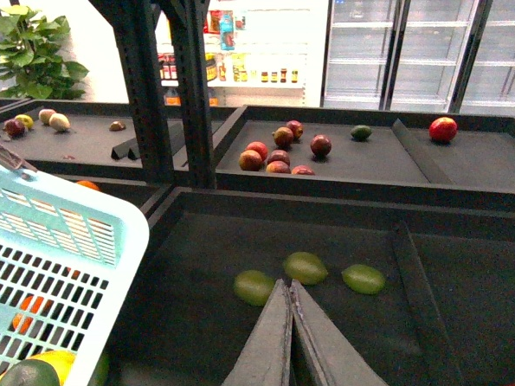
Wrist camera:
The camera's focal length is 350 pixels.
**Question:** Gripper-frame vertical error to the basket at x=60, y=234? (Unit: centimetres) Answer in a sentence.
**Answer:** The gripper should go 15.0 centimeters down.

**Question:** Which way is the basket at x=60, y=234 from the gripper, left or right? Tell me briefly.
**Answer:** My answer: left.

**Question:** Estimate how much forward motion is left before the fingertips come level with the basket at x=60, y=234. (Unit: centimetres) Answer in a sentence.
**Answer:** That'd be 25.1 centimeters.

